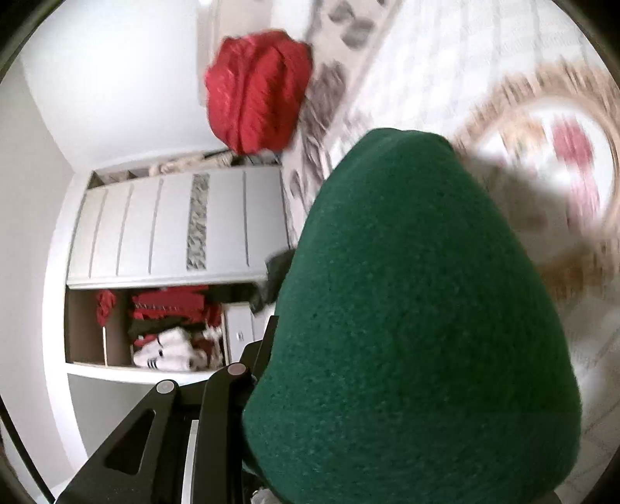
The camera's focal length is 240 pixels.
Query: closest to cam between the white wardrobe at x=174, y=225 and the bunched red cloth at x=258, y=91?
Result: The bunched red cloth.
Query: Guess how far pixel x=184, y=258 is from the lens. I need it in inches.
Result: Approximately 59.7 inches.
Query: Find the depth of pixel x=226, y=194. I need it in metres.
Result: Approximately 1.707 metres.
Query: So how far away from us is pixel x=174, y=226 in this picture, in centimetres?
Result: Approximately 155.2 centimetres.
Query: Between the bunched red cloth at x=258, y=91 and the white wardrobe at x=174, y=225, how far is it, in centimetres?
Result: Approximately 122.0 centimetres.
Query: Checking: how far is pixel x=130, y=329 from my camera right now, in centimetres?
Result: Approximately 149.0 centimetres.
